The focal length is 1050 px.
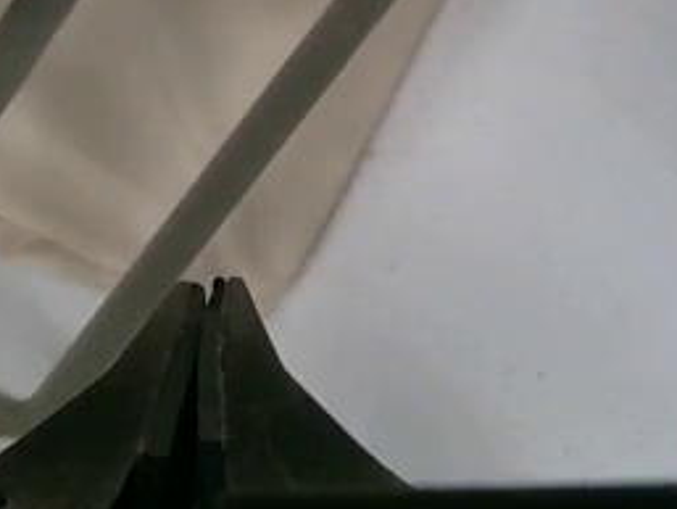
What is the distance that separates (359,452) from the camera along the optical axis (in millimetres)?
89

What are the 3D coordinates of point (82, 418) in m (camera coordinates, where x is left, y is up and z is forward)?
(0.023, -0.015, 0.094)

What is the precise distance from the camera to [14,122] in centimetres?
32.7

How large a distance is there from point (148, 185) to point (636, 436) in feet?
0.510

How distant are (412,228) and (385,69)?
47 millimetres

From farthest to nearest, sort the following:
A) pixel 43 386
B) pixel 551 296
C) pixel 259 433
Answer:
pixel 43 386
pixel 551 296
pixel 259 433

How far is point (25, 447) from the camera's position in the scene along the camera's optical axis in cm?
8.9

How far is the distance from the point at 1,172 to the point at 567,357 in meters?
0.181

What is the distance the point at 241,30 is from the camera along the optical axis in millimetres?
305

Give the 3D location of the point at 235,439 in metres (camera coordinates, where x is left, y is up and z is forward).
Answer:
(0.009, -0.015, 0.089)

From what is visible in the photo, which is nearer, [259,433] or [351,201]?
[259,433]

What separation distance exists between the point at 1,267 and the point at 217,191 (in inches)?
4.64

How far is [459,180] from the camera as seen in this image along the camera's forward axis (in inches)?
11.80

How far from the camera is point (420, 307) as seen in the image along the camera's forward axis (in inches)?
12.12

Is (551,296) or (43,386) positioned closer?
(551,296)

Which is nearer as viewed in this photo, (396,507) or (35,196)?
(396,507)

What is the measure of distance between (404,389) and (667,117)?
106 mm

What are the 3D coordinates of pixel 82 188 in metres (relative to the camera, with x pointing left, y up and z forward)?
(0.080, 0.021, 0.321)

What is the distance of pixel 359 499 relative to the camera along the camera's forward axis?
0.113 ft

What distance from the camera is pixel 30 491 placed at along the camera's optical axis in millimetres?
76

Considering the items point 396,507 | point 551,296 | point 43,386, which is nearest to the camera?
point 396,507

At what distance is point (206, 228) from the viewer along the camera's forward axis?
31.5cm

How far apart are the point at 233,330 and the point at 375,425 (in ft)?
0.662
